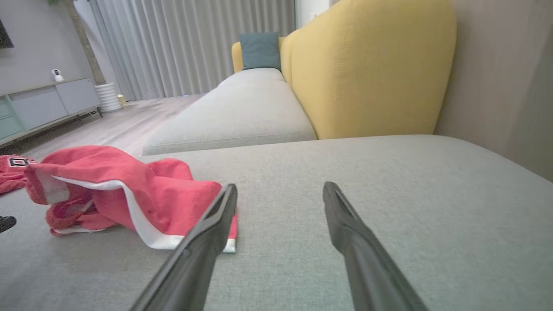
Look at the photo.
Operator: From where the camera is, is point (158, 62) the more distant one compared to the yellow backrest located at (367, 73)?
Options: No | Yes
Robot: Yes
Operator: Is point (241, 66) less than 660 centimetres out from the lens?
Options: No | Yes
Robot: Yes
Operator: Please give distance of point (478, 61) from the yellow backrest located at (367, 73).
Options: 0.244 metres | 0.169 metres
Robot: 0.244 metres
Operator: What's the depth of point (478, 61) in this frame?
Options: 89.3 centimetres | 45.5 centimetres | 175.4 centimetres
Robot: 45.5 centimetres
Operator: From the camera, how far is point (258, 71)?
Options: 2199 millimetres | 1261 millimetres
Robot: 2199 millimetres
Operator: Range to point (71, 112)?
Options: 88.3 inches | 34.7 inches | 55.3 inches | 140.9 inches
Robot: 88.3 inches
